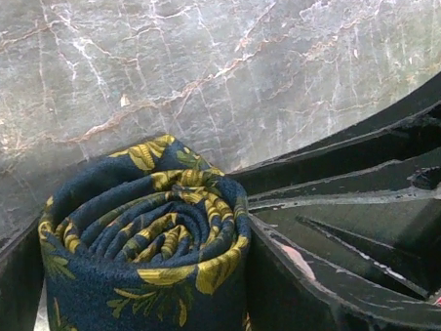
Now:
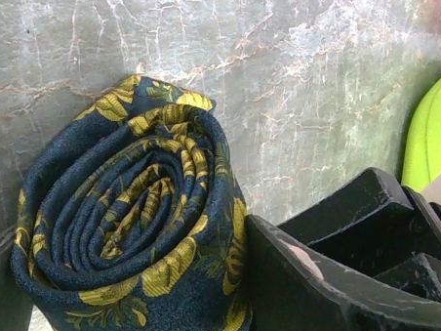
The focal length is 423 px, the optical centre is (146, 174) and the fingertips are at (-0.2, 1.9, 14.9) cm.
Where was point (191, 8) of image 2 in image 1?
[173, 24]
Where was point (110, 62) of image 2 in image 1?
[90, 102]
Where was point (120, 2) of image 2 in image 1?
[89, 42]
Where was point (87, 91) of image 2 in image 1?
[70, 137]
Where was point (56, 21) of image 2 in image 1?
[23, 80]
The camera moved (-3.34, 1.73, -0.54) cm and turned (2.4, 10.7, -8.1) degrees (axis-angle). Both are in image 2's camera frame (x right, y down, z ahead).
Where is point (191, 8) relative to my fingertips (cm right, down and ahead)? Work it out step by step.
Same point in image 1: (173, 24)
Lens distortion: small
Without the rotation = (173, 24) rotated by (-2.4, -10.7, 8.1) degrees = (114, 43)
Disparity in x = 114 − 191 = -77 px
Pixels from centre = 114 − 146 = -32 px
Depth = (focal length × move right − pixels from centre × move ahead) ÷ disparity = (423 × (-3.34) − (-32) × (-0.54)) ÷ (-77) = (-1412.82 − 17.28) ÷ (-77) = -1430.1 ÷ (-77) = 18.6 cm
Right of the camera = (x − centre x) × depth ÷ focal length = (191 − 146) × 18.6 ÷ 423 = 2.0 cm
Down from the camera = (y − centre y) × depth ÷ focal length = (8 − 174) × 18.6 ÷ 423 = -7.3 cm
Offset = (right, down, depth) − fingertips = (2.0, -7.3, 18.6) − (-0.2, 1.9, 14.9) = (2.2, -9.2, 3.7) cm
Would the fingertips close on that exact spot? no
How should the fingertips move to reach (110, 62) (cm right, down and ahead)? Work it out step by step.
Same point in image 1: (90, 102)
Lens distortion: small
Without the rotation = (90, 102) rotated by (-2.4, -10.7, 8.1) degrees = (18, 104)
Disparity in x = 18 − 110 = -92 px
Pixels from centre = 18 − 146 = -128 px
Depth = (focal length × move right − pixels from centre × move ahead) ÷ disparity = (423 × (-3.34) − (-128) × (-0.54)) ÷ (-92) = (-1412.82 − 69.12) ÷ (-92) = -1481.94 ÷ (-92) = 16.1 cm
Right of the camera = (x − centre x) × depth ÷ focal length = (110 − 146) × 16.1 ÷ 423 = -1.4 cm
Down from the camera = (y − centre y) × depth ÷ focal length = (62 − 174) × 16.1 ÷ 423 = -4.3 cm
Offset = (right, down, depth) − fingertips = (-1.4, -4.3, 16.1) − (-0.2, 1.9, 14.9) = (-1.2, -6.2, 1.2) cm
Would the fingertips close on that exact spot? no
